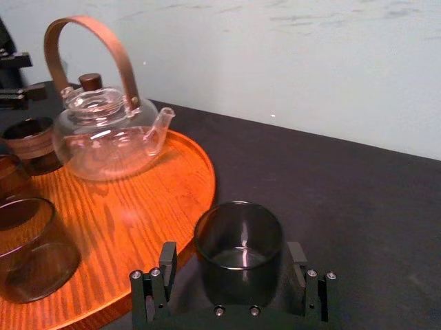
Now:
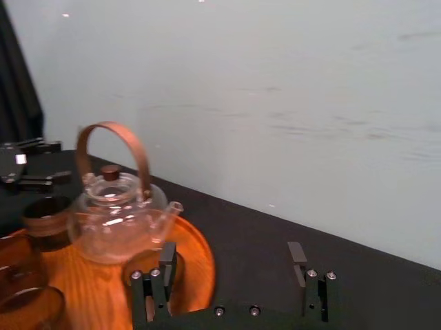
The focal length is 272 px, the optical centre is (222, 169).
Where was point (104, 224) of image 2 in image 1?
[91, 137]
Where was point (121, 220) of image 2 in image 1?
[110, 131]
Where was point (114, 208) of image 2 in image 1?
[100, 120]
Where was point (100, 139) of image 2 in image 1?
[80, 63]
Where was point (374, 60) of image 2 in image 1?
out of view
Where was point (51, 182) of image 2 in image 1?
[23, 96]
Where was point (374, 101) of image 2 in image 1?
out of view
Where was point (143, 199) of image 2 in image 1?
[131, 109]
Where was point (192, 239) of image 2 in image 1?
[190, 152]
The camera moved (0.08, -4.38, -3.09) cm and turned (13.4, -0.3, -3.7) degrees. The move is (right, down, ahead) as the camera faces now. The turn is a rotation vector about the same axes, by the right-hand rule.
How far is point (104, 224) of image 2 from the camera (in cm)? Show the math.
Match in image 1: (91, 137)
Lens distortion: small
Corrected for the turn = (91, 137) rotated by (-13.4, 0.3, 3.7) degrees = (93, 193)
Disparity in y = 193 - 224 = -31 px
Pixels from centre = 193 - 169 = 24 px
Depth = (focal length * move down - pixels from centre * move ahead) / disparity = (272 * (-4.38) - 24 * (-3.09)) / (-31) = (-1191.36 - (-74.16)) / (-31) = -1117.2 / (-31) = 36.0 cm
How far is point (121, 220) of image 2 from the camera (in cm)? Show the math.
Match in image 1: (110, 131)
Lens distortion: small
Corrected for the turn = (110, 131) rotated by (-13.4, 0.3, 3.7) degrees = (113, 188)
Disparity in y = 188 - 220 = -32 px
Pixels from centre = 188 - 169 = 19 px
Depth = (focal length * move down - pixels from centre * move ahead) / disparity = (272 * (-4.38) - 19 * (-3.09)) / (-32) = (-1191.36 - (-58.71)) / (-32) = -1132.65 / (-32) = 35.4 cm
